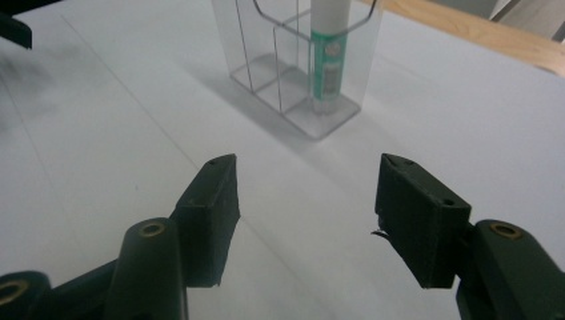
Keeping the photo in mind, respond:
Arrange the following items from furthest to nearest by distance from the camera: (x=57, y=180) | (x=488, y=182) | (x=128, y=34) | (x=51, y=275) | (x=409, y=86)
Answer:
1. (x=128, y=34)
2. (x=409, y=86)
3. (x=57, y=180)
4. (x=488, y=182)
5. (x=51, y=275)

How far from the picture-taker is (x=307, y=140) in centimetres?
23.3

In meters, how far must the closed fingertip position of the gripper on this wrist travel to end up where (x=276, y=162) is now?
0.111

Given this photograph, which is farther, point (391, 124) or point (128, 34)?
point (128, 34)

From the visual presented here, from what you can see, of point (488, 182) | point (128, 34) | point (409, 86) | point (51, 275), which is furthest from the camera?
point (128, 34)

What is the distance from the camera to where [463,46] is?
0.990 feet

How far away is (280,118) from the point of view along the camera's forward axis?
0.250 m

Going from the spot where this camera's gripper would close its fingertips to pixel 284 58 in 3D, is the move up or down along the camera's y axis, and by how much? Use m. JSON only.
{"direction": "up", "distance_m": 0.076}

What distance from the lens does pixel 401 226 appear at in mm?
86

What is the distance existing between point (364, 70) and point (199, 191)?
17.7 centimetres

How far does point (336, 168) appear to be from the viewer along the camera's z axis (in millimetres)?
216

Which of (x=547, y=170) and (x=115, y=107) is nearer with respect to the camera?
(x=547, y=170)

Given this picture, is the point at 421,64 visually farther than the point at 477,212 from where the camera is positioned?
Yes

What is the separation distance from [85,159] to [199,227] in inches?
8.58

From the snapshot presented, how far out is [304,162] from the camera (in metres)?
0.221

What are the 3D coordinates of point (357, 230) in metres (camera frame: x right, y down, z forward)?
(0.049, 0.045, 0.186)

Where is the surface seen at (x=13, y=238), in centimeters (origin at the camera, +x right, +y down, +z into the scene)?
(-18.4, 5.4, 19.7)

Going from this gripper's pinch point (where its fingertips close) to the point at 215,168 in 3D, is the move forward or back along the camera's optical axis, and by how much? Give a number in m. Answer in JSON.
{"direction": "back", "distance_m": 0.022}

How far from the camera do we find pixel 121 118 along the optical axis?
0.264 metres

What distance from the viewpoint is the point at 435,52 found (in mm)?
298

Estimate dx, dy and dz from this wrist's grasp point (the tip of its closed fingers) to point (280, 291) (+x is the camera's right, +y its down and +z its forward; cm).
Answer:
(-1.0, 6.9, 5.3)

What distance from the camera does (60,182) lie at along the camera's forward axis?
0.224 metres

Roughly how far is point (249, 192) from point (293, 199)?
32 mm

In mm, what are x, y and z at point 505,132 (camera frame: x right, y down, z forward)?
(178, -21, 229)

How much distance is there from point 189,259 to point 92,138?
0.232 meters

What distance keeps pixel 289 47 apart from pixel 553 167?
206mm

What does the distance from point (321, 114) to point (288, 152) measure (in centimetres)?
3.9
